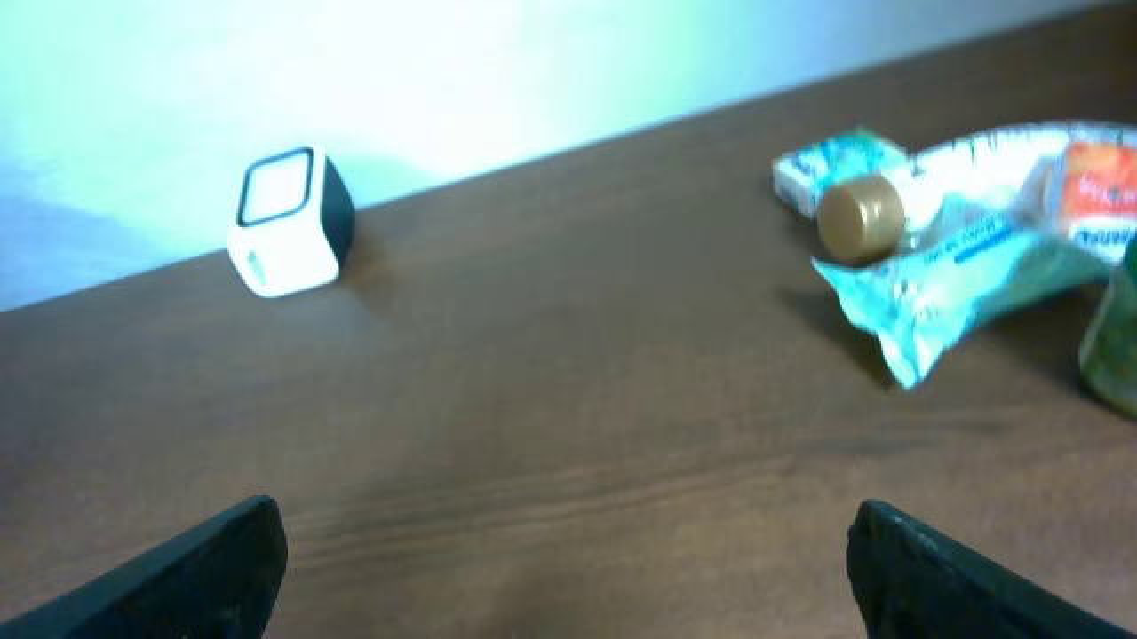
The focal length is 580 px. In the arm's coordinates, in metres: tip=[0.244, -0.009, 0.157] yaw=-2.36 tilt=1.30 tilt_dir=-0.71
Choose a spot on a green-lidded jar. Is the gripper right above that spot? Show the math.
Green-lidded jar: at (1107, 355)
Where the gripper would land: below the image
Gap right in the image: about 0.206 m
Gap up in the image: about 0.131 m
Image right, in the arm's axes = (cos(yaw), sin(yaw)) = (cos(-2.36), sin(-2.36)) = (-0.710, -0.704)
Image up, in the arm's axes = (-sin(yaw), cos(yaw)) = (0.704, -0.710)
Move = gap right * image right + gap up * image up = 0.206 * (-0.710, -0.704) + 0.131 * (0.704, -0.710) = (-0.054, -0.238) m
Target = tip + move = (0.244, -0.009) + (-0.054, -0.238) = (0.190, -0.247) m
Length of the move = sqrt((-0.054)^2 + (-0.238)^2) = 0.244 m
Lined up (within 0.02 m)? 0.244 >= 0.02, so no
